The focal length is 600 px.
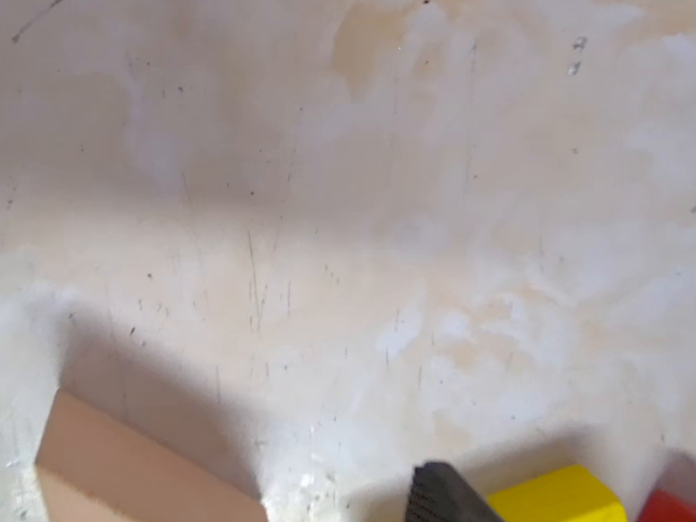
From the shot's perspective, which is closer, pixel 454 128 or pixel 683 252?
pixel 454 128

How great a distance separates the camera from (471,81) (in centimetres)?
14.9

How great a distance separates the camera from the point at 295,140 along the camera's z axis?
13.9 cm

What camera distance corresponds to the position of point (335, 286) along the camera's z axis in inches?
5.95

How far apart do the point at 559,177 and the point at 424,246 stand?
0.118 feet

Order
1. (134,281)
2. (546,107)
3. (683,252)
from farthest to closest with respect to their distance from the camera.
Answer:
(683,252) → (546,107) → (134,281)

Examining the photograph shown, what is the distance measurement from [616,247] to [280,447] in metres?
0.09

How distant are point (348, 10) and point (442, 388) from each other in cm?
8.9

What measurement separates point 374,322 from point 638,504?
0.09 m

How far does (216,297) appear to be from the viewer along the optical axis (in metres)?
0.14

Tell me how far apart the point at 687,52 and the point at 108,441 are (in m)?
0.16

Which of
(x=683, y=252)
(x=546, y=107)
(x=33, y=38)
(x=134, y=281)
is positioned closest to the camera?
(x=33, y=38)

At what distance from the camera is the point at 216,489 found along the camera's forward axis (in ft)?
0.49

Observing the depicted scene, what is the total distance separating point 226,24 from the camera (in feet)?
0.42

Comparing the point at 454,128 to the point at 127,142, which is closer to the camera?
the point at 127,142

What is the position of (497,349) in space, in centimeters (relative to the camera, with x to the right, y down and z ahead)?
(3.4, 1.9, 16.8)

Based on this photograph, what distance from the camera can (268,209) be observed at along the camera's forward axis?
0.464 feet

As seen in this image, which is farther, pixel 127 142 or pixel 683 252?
pixel 683 252

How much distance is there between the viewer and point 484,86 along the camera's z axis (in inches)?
5.93

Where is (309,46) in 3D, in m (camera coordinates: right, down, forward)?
(-0.009, -0.046, 0.135)

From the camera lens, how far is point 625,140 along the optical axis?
0.17 meters

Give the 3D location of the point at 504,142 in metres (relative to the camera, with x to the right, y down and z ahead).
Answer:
(0.035, -0.027, 0.156)

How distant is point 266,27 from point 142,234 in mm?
53
